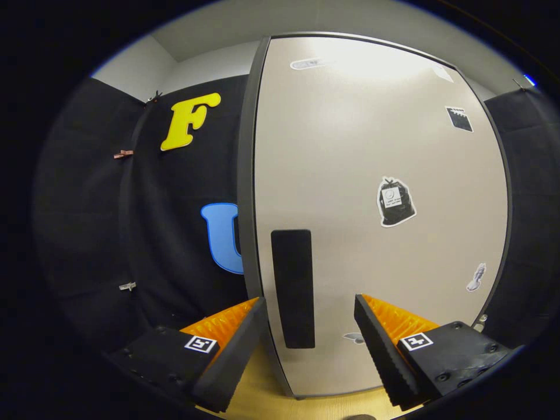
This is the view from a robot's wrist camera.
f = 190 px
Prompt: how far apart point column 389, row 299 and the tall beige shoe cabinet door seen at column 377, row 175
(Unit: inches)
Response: About 5.7 in

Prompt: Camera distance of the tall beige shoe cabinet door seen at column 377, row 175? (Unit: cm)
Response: About 15.2 cm

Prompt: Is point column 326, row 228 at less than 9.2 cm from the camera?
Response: No

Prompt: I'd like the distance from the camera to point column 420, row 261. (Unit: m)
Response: About 0.145 m

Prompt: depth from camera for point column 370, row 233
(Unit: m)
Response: About 0.154 m

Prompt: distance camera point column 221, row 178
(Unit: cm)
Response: About 64.1 cm

